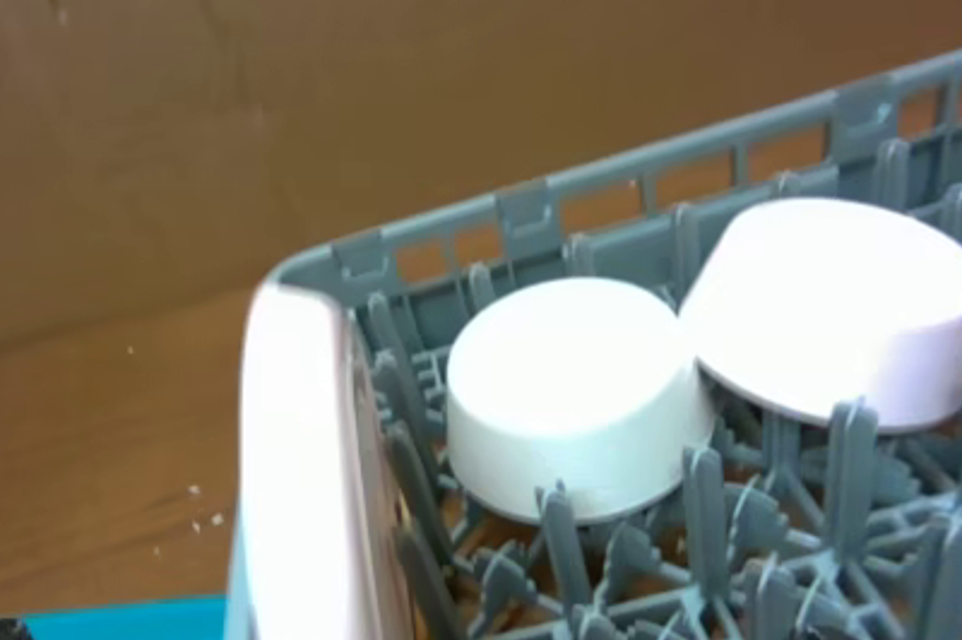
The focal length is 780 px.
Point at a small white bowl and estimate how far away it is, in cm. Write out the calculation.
Pixel: (578, 407)
Edge pixels: (448, 399), (705, 399)
Apparent size = 705 − 448 = 257 px
Real size ≈ 10.3 cm
Depth = focal length × real size ÷ apparent size = 780 × 10.3 ÷ 257 = 31.3 cm
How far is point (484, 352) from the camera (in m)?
0.335
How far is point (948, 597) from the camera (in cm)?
22.8
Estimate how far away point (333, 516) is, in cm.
17.2
